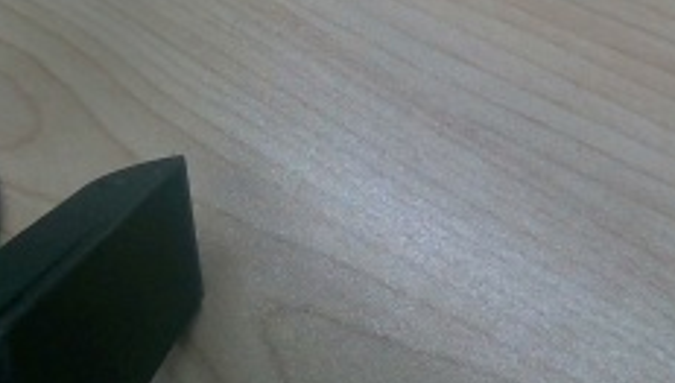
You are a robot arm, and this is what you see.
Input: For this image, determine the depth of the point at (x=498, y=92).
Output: The depth is 0.097 m.
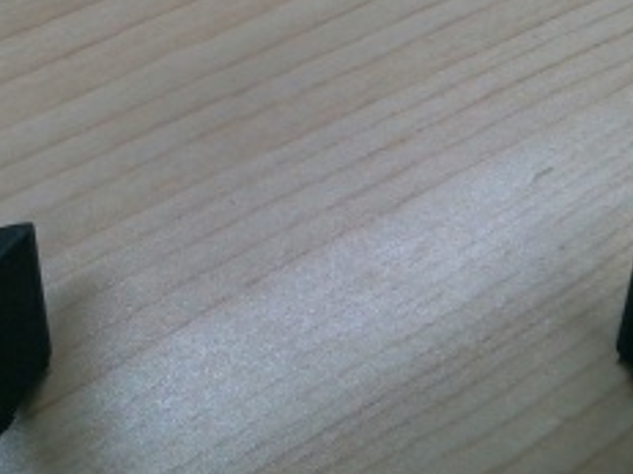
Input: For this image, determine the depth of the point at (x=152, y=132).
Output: The depth is 0.145 m.
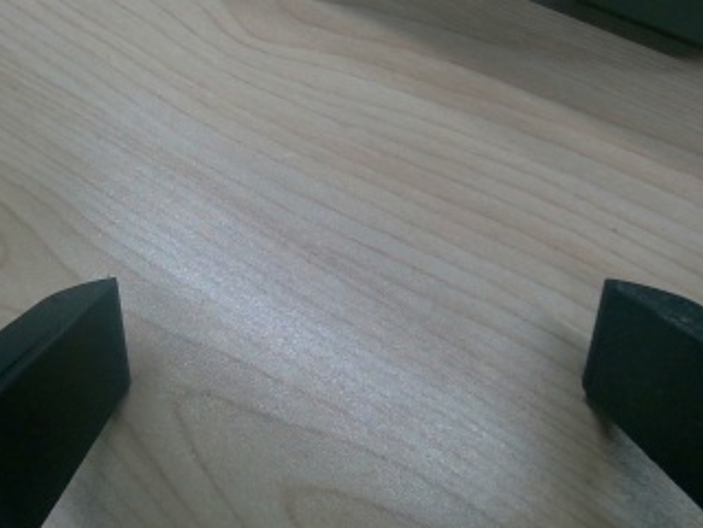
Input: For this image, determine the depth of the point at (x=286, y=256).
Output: The depth is 0.097 m.
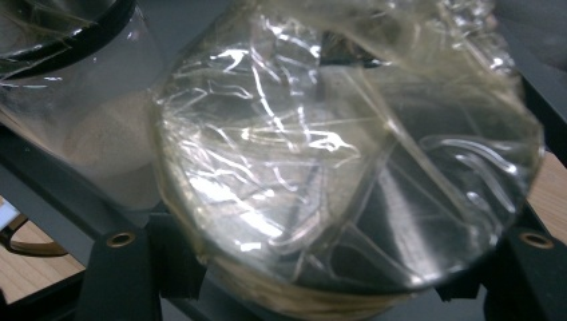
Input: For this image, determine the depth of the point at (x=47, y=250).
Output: The depth is 0.200 m.
